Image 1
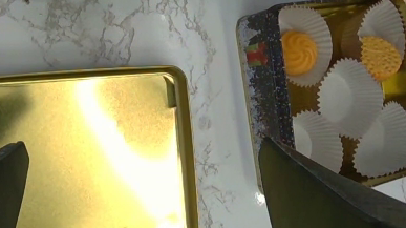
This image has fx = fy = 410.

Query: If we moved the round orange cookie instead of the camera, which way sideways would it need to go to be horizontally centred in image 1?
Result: left
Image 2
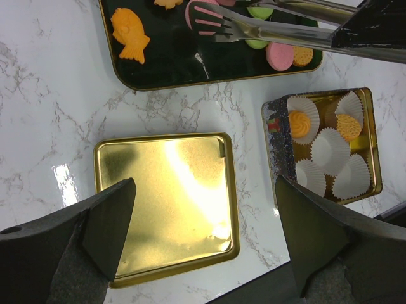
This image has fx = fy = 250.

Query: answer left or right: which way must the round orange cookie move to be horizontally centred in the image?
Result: left
